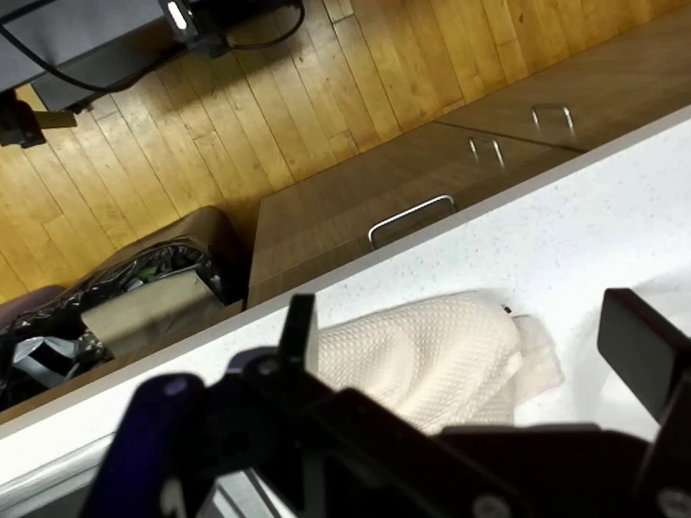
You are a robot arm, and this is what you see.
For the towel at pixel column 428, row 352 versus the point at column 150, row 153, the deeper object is the point at column 150, row 153.
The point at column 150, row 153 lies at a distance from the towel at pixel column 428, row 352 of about 91.5 cm.
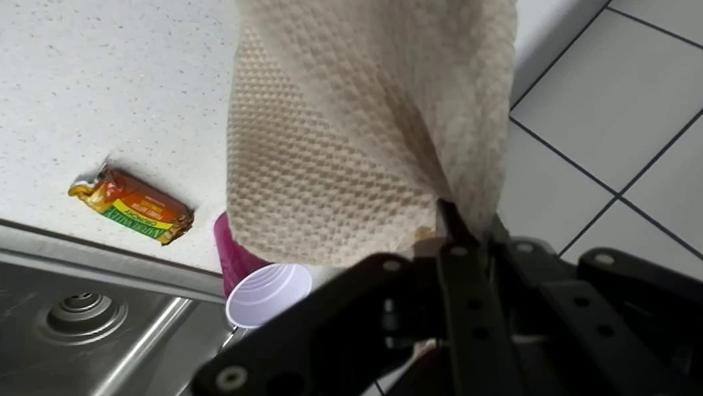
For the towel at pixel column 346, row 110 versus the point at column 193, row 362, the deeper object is the point at column 193, row 362.
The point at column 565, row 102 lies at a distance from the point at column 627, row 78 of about 7.9 cm.
